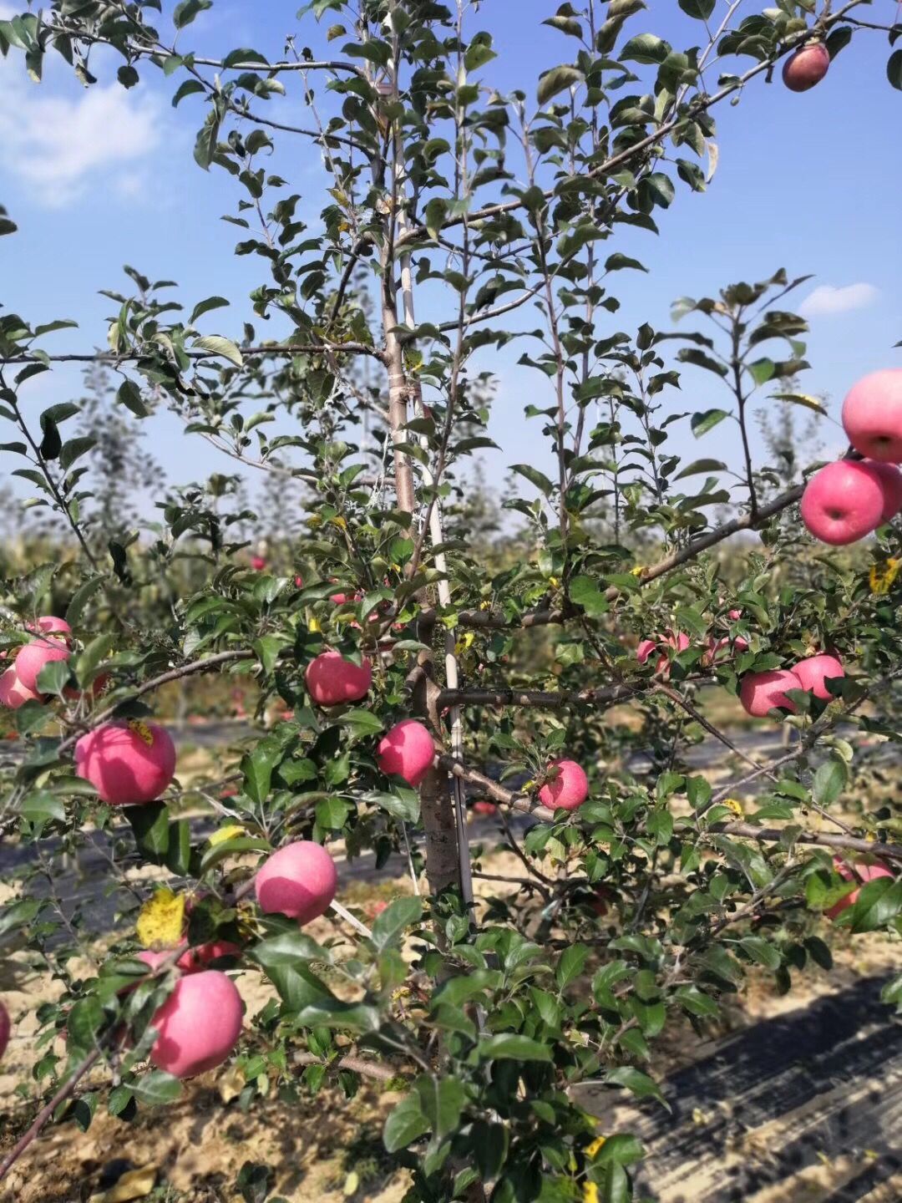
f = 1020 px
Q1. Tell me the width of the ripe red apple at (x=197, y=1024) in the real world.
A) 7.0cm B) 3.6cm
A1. A)

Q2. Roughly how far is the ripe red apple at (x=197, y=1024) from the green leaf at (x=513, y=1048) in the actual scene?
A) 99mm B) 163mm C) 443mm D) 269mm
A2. D)

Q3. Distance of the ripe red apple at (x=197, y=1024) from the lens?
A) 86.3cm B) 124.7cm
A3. A)

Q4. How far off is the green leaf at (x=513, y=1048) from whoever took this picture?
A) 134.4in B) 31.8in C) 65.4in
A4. B)

